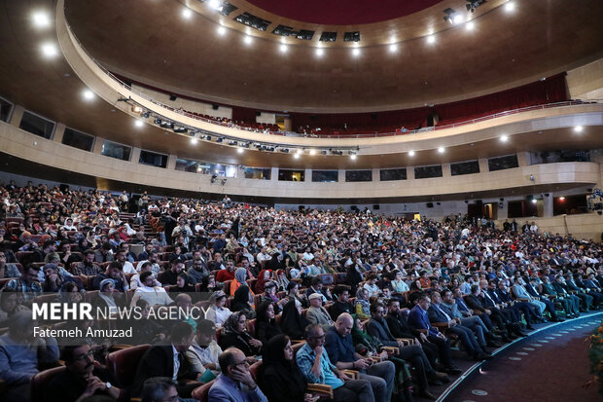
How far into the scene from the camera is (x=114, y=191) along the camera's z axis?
15.6 meters

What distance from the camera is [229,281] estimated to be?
4.78 meters

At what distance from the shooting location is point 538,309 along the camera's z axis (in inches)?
245

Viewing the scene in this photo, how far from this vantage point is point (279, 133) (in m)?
18.0

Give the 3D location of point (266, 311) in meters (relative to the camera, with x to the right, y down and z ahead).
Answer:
(-0.34, 1.05, 3.30)

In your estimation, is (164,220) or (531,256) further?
(531,256)

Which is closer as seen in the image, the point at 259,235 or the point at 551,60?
the point at 259,235

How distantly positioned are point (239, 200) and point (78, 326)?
54.1ft

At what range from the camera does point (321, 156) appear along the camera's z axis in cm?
1748

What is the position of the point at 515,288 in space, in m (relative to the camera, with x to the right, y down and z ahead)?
(3.87, 1.58, 6.30)

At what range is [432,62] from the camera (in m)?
16.3

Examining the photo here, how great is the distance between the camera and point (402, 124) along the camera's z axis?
65.1 ft

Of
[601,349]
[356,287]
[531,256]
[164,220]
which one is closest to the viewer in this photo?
[601,349]

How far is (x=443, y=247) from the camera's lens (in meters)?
11.2

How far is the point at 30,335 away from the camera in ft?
7.00

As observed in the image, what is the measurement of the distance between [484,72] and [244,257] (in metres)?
16.1

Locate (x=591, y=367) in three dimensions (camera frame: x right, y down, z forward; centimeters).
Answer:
(239, 137, 288)

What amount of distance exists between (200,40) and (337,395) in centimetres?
1506

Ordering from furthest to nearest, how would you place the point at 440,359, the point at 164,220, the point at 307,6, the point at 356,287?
the point at 307,6 > the point at 164,220 > the point at 356,287 > the point at 440,359

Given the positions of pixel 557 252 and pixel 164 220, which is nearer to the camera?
pixel 164 220

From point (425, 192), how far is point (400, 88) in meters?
5.74

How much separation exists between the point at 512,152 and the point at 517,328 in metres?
12.8
